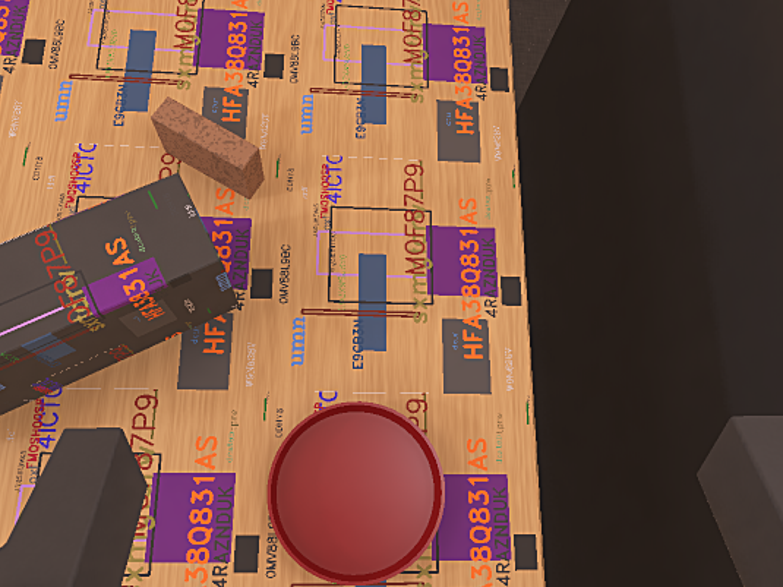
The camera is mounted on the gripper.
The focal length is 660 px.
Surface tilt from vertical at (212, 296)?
0°
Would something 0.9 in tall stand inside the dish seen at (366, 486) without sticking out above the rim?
no
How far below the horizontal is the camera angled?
71°
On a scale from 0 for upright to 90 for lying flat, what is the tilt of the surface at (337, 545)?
90°
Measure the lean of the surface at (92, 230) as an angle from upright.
90°
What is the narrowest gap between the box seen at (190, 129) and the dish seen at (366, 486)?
6.5 in
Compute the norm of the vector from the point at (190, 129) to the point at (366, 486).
10.4 in
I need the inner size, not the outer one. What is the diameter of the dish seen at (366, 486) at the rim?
4.3 in
